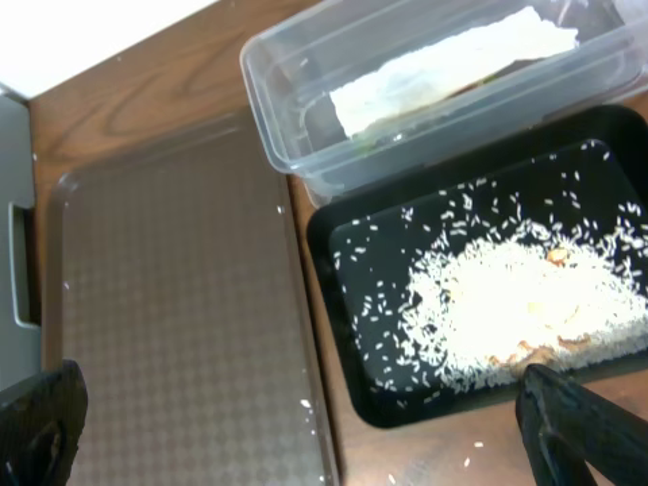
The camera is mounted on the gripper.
> How far is the paper wrapper located at (448, 68) from the fingertips, broken down into sideways, up-down and forward-back? A rough figure will do. Use a full sentence.
Expressed in the hand's own frame, the displacement to the paper wrapper located at (448, 68) is 137 millimetres right, 50 millimetres up and 357 millimetres forward.
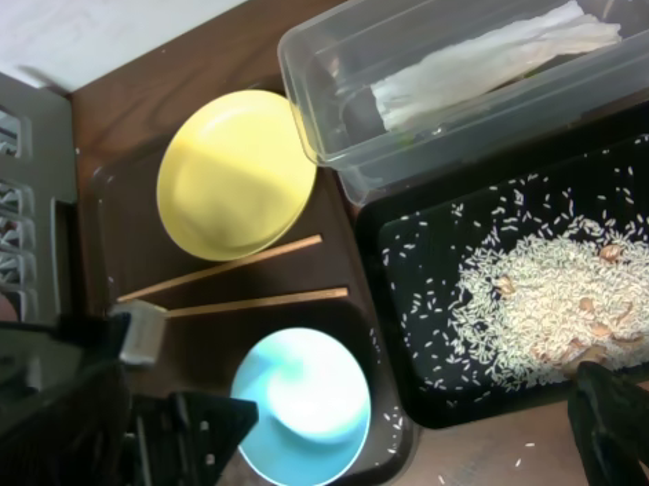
> How far is the light blue bowl located at (306, 402) from the fingertips, broken down into sideways, up-down and forward-back? A rough figure will do. Use a full sentence.
Expressed in the hand's own frame, the displacement to the light blue bowl located at (306, 402) is 33 millimetres left, 222 millimetres down and 221 millimetres forward.
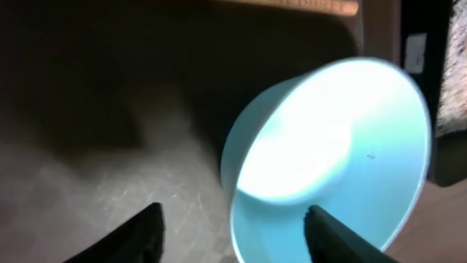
> How far is the light blue bowl located at (329, 139) from the fingertips, broken down into sideways, up-down and forward-back? A rough figure will do. Use a full sentence.
Expressed in the hand's own frame, the displacement to the light blue bowl located at (329, 139) is 61 millimetres right, 1 millimetre up and 64 millimetres forward.
